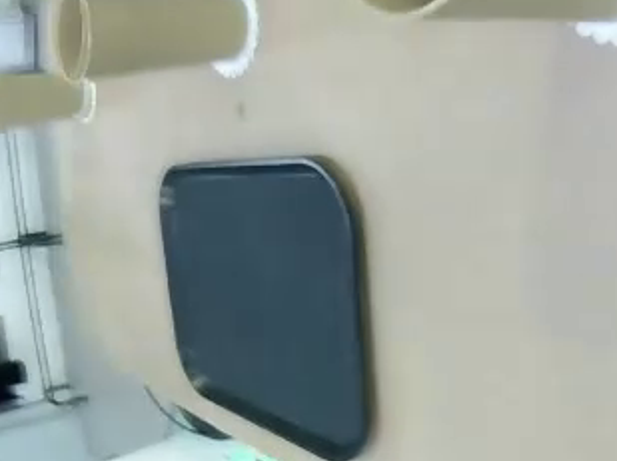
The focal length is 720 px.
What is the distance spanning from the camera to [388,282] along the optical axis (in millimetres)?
542

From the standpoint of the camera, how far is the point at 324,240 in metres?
0.589

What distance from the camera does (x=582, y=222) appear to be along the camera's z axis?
1.297 feet

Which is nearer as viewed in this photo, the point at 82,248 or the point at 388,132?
the point at 388,132

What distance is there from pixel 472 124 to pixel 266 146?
9.42 inches

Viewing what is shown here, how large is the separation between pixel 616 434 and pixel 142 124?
25.26 inches

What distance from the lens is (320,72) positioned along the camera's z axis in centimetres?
56.7

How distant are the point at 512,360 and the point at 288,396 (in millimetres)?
276

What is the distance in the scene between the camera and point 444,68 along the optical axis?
18.23 inches

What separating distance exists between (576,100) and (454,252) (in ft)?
0.463

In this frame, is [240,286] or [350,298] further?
[240,286]

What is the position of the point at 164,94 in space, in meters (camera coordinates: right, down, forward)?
(-0.159, -0.153, 0.789)

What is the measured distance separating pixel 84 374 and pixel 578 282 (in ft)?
13.275

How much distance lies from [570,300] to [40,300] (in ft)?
13.874

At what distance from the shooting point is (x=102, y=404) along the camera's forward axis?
3920 mm

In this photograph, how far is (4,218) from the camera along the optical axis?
4.083 meters

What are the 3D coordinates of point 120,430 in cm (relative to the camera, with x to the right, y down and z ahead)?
(-102.5, 107.4, 374.9)

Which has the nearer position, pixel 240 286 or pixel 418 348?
pixel 418 348

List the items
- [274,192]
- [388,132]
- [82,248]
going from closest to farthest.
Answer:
1. [388,132]
2. [274,192]
3. [82,248]

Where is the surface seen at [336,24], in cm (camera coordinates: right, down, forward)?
(2.1, -15.8, 54.0)

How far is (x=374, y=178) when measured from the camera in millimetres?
535

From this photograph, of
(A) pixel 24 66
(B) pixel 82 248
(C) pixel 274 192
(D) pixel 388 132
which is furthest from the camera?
(A) pixel 24 66

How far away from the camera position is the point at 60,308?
4240mm
